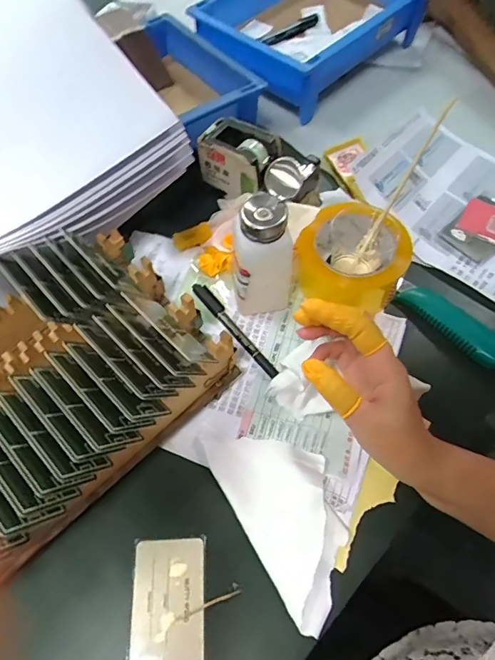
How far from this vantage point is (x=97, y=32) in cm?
41.1

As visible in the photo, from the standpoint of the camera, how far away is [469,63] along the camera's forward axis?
0.647m

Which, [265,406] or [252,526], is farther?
[265,406]

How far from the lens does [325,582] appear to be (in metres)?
0.344

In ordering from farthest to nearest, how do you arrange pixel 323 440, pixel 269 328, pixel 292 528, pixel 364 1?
pixel 364 1, pixel 269 328, pixel 323 440, pixel 292 528

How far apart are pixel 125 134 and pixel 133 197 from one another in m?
0.056

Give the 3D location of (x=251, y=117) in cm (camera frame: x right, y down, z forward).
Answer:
(0.5, -25.7, 53.5)

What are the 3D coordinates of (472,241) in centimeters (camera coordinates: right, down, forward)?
(25.3, -10.0, 49.7)

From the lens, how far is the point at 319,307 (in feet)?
1.044

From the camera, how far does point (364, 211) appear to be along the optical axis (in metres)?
0.449

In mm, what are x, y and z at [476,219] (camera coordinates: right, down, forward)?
(266, -129, 515)

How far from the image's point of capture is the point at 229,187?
0.513 meters

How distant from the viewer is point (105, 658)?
12.81 inches

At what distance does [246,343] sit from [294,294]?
8.0cm

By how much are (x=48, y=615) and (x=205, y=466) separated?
155 mm

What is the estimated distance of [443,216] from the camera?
1.714 feet

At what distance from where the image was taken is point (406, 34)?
63.8 cm

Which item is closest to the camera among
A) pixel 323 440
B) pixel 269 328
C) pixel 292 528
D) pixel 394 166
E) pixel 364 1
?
pixel 292 528

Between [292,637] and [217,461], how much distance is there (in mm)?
140

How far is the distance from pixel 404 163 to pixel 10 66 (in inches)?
17.01

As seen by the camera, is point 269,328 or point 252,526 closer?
point 252,526

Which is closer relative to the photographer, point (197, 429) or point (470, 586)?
point (197, 429)

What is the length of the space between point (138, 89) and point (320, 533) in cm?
42.0
